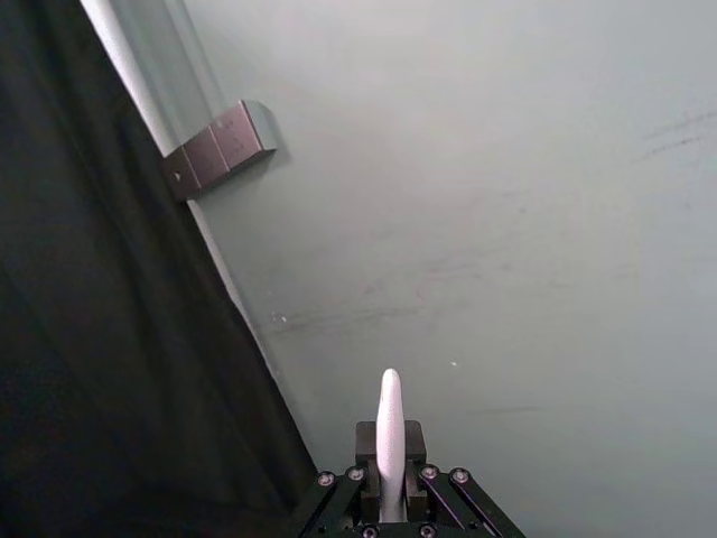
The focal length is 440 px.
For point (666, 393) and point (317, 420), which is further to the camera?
point (317, 420)

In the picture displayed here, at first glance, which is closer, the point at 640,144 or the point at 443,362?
the point at 640,144

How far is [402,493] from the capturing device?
0.137m

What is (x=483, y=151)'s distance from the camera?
1.943ft

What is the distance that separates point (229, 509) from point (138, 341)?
0.380 m

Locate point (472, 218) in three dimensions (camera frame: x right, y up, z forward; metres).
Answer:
(0.163, 0.074, 0.628)

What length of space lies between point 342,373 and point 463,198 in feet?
1.368

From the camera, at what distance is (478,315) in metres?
0.670

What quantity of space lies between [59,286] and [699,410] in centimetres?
99.9

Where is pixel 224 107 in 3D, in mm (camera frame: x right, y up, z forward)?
(-236, 289, 780)

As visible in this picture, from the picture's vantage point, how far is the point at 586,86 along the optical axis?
51.1 centimetres

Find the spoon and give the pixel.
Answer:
(389, 402)

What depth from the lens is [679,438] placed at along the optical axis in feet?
1.907

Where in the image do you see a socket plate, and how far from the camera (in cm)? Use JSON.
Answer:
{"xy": [224, 147], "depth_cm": 76.4}

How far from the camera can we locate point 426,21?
0.575 metres

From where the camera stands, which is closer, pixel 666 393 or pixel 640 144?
pixel 640 144

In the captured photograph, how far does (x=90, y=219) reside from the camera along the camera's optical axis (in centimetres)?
81.0

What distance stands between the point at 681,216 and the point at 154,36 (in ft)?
2.925

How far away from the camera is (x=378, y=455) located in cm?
14.1
